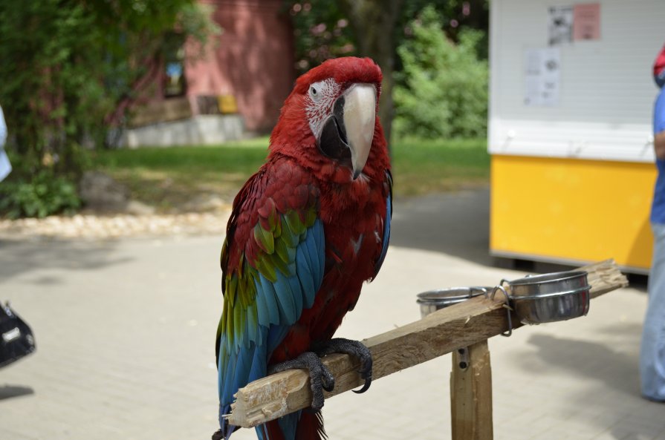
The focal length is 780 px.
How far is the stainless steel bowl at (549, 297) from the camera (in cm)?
296.7
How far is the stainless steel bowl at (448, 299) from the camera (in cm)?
333.2
